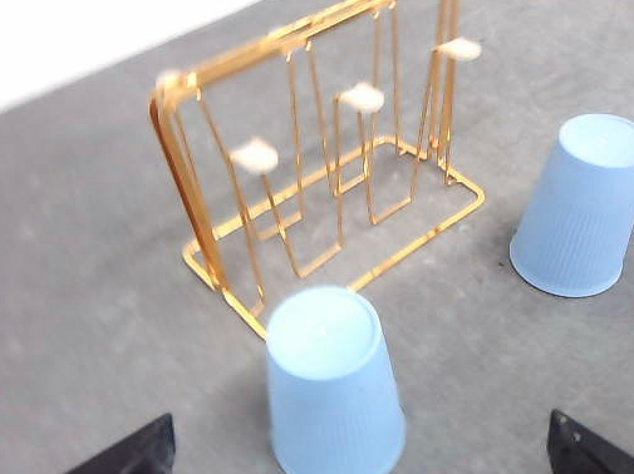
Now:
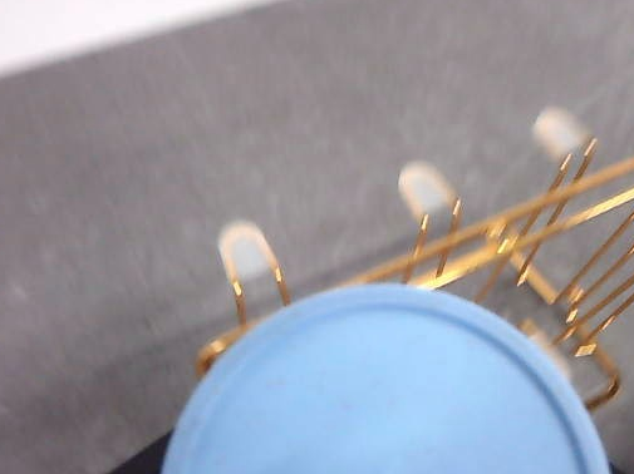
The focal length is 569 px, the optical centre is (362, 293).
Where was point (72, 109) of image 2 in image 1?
[47, 124]
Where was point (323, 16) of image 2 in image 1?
[226, 35]
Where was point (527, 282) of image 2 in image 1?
[406, 152]
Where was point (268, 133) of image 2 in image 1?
[197, 108]
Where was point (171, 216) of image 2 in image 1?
[134, 168]
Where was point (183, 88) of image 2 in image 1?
[129, 95]
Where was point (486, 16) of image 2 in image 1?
hidden
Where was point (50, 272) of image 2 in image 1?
[50, 218]
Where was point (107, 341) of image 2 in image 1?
[100, 247]
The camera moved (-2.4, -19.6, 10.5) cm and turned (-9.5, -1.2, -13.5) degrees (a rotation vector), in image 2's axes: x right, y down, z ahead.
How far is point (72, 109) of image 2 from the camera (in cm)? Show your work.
Same point in image 1: (47, 124)
Lens distortion: small
With the camera's turn undone = (47, 124) rotated by (9.5, 1.2, 13.5) degrees = (101, -56)
Shift in y = -56 - 109 = -165 px
Pixels from centre = -56 - 293 = -349 px
Depth = (focal length * move down - pixels from centre * move ahead) / shift = (569 * (-19.6) - (-349) * 10.5) / (-165) = (-11152.4 - (-3664.5)) / (-165) = -7487.9 / (-165) = 45.4 cm
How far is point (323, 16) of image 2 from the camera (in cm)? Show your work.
Same point in image 1: (226, 35)
Lens distortion: small
With the camera's turn undone = (226, 35) rotated by (9.5, 1.2, 13.5) degrees = (307, -114)
Shift in y = -114 - 16 = -130 px
Pixels from centre = -114 - 293 = -407 px
Depth = (focal length * move down - pixels from centre * move ahead) / shift = (569 * (-19.6) - (-407) * 10.5) / (-130) = (-11152.4 - (-4273.5)) / (-130) = -6878.9 / (-130) = 52.9 cm
